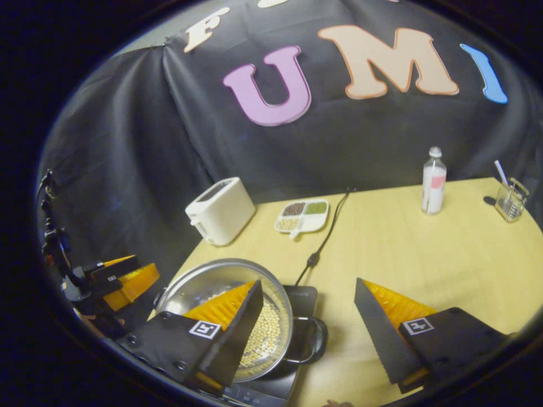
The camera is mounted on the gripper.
> For the point at (x=216, y=315) and the point at (x=302, y=156), whose distance to the camera is larger? Tell me briefly.
Farther: the point at (x=302, y=156)
> For the point at (x=307, y=319) and the point at (x=326, y=133), whose distance to the camera is larger? Tell me briefly.
Farther: the point at (x=326, y=133)
> For the point at (x=268, y=156) and the point at (x=343, y=212), whose distance to the camera is larger? Tell me briefly.
Farther: the point at (x=268, y=156)
> Please tell me the depth of the point at (x=308, y=107) as seen from the camera. Report lengths in inches. Tell me briefly.
Roughly 18 inches from the viewpoint.
> How far from the point at (x=343, y=212) is the point at (x=216, y=315) (inches)? Tell me briefly.
roughly 18 inches
> How far off is the point at (x=268, y=156) from the point at (x=302, y=156) (inches)? Tell me briefly.
5 inches
